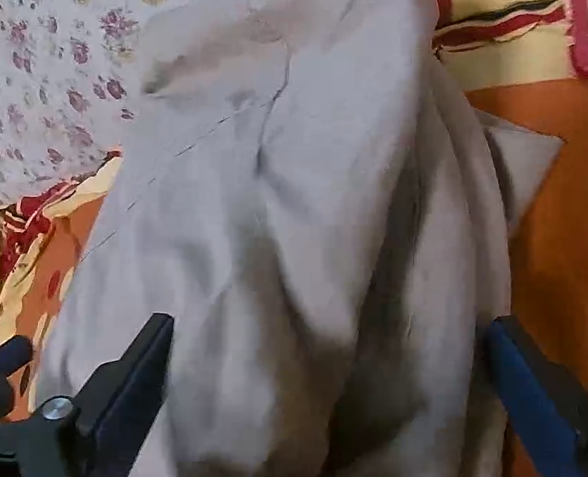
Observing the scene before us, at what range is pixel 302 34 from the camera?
0.493 ft

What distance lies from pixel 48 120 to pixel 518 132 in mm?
489

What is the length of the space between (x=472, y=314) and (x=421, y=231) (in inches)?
1.02

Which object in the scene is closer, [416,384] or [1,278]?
[416,384]

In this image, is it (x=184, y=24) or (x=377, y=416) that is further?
(x=184, y=24)

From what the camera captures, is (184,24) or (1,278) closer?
(184,24)

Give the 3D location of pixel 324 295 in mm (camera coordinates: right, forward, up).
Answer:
(7, 98, -13)

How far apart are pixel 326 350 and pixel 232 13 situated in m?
0.142

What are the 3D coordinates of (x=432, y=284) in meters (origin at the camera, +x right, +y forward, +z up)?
(0.034, 0.104, -0.012)

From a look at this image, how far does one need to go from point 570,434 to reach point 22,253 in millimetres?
642

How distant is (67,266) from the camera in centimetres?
39.1

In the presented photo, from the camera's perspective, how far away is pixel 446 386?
0.319 ft

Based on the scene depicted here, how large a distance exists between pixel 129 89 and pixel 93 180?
0.127 meters

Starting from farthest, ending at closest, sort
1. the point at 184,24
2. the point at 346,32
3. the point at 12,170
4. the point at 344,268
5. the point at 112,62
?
the point at 12,170 → the point at 112,62 → the point at 184,24 → the point at 346,32 → the point at 344,268

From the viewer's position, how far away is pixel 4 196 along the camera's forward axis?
59.8cm

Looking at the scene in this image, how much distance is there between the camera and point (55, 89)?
407mm

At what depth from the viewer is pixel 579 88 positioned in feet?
0.511

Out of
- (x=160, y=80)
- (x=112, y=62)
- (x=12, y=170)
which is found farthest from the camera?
(x=12, y=170)

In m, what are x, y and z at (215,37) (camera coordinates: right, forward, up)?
(-0.036, 0.176, 0.088)

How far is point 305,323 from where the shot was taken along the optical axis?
9.9cm

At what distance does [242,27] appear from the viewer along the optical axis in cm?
16.5

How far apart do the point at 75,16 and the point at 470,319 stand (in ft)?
1.413

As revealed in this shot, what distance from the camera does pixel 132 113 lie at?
1.286ft
